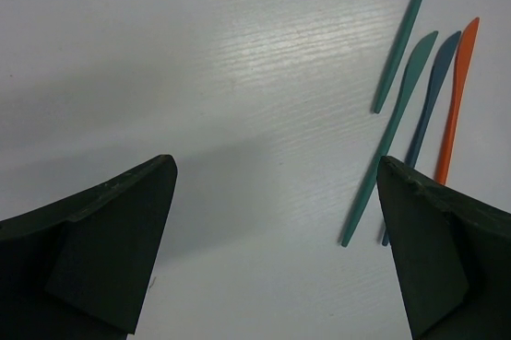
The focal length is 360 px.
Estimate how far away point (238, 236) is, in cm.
26.5
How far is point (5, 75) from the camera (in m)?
0.21
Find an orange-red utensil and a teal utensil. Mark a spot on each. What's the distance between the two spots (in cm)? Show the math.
Orange-red utensil: at (469, 36), depth ≈ 29.8 cm
Teal utensil: at (420, 54), depth ≈ 28.7 cm
Gap across the image ≈ 4.8 cm
Depth gap = 29.8 - 28.7 = 1.1 cm
Total distance = √(gap across the image² + depth gap²) = √(4.8² + 1.1²) = 4.9 cm
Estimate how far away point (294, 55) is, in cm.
26.0
